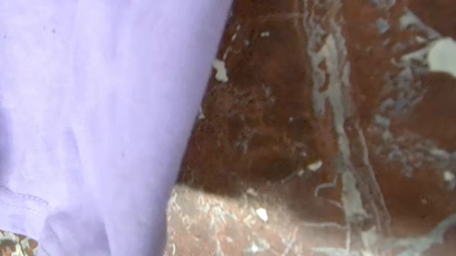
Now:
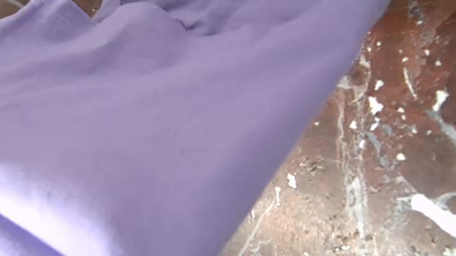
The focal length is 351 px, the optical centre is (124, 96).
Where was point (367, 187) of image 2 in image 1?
[348, 49]
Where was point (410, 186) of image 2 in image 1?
[427, 29]
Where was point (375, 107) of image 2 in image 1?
out of view
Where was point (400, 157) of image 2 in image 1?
out of view
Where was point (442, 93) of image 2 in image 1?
out of view
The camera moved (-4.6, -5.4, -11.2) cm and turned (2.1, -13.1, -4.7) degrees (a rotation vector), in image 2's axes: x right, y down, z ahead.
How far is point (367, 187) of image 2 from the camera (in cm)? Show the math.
In image 1: (348, 49)
Lens distortion: small, but non-square pixels can throw off triangulation
Estimated depth ≈ 20.9 cm
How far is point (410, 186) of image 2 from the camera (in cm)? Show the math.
In image 1: (427, 29)
Lens distortion: small, but non-square pixels can throw off triangulation
Estimated depth ≈ 19.5 cm
